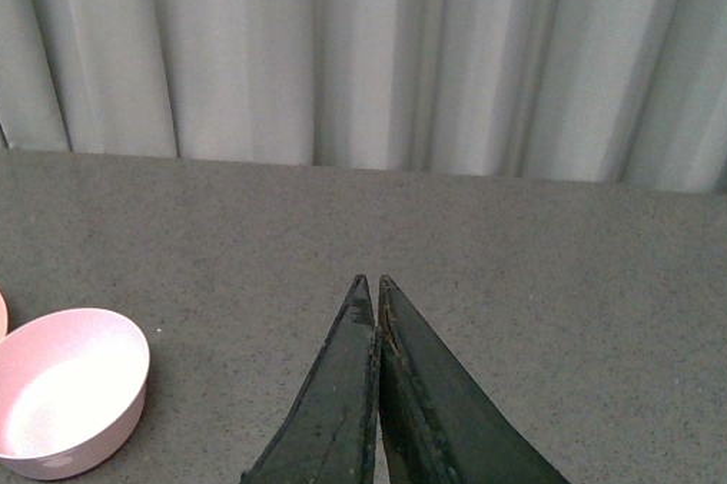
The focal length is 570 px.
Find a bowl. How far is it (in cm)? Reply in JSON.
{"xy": [55, 398], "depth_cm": 41.8}
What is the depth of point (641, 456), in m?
0.38
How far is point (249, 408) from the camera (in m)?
0.41
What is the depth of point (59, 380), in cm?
42.9
